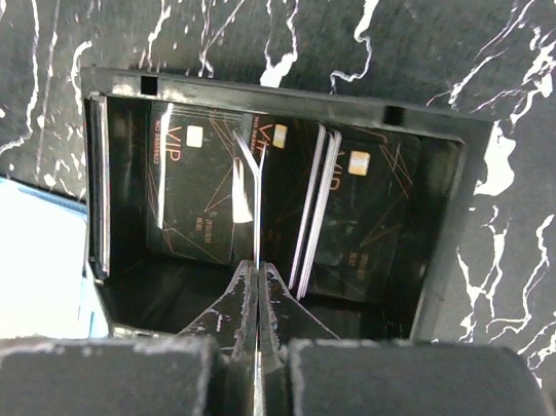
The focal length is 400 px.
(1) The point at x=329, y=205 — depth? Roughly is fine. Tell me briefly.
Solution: 220 mm.
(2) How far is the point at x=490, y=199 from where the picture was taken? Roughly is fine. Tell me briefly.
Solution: Close to 225 mm.
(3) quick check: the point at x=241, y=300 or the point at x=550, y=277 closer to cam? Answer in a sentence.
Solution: The point at x=241, y=300 is closer to the camera.
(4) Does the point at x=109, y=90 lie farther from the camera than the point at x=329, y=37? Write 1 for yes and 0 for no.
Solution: 0
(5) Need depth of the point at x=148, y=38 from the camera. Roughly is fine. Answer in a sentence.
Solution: The camera is 219 mm from the point at x=148, y=38.
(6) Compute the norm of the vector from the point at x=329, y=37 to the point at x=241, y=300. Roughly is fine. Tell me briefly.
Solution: 159 mm
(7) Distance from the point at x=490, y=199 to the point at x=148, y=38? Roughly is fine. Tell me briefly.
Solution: ~208 mm
